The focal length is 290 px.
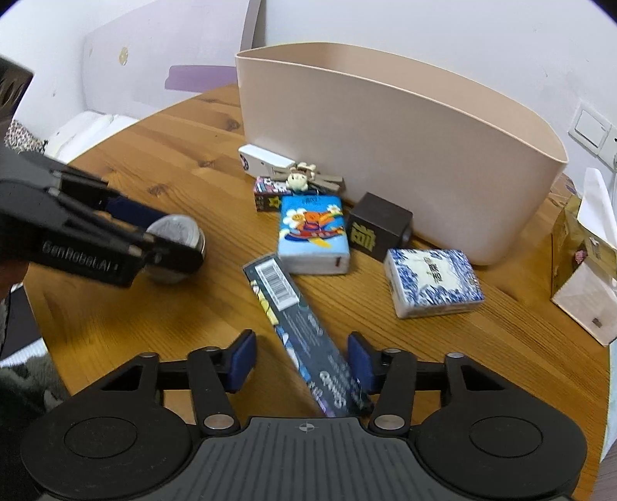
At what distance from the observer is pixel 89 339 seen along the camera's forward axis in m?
0.152

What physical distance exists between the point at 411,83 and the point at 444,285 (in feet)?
0.902

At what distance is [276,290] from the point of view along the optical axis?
16.4cm

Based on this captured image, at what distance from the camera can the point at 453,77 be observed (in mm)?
271

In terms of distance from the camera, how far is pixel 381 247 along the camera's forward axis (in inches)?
8.02

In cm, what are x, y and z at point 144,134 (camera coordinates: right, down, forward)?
(-24.9, -18.3, 36.6)

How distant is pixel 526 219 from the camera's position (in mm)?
163

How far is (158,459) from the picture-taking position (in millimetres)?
38

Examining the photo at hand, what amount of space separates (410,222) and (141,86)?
1219 millimetres

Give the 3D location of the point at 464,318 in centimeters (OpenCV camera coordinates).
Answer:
(11.3, 4.8, 18.3)

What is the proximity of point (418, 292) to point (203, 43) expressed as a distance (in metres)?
0.890

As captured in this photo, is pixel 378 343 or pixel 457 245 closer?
pixel 378 343

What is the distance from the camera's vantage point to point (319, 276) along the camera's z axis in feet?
0.658

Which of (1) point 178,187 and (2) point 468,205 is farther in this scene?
(1) point 178,187

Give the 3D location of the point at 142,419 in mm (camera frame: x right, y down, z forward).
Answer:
(-38, 38, 49)

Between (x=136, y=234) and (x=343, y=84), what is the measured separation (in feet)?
0.509

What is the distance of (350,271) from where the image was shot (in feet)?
0.674

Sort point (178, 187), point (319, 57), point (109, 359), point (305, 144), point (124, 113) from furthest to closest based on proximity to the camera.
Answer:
point (124, 113), point (319, 57), point (178, 187), point (305, 144), point (109, 359)

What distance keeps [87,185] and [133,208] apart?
1.69 inches

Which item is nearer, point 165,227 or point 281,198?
point 165,227

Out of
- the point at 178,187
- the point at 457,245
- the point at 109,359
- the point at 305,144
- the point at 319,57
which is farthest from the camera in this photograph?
the point at 319,57

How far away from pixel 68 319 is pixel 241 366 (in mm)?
167

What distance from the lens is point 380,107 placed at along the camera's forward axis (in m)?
0.165
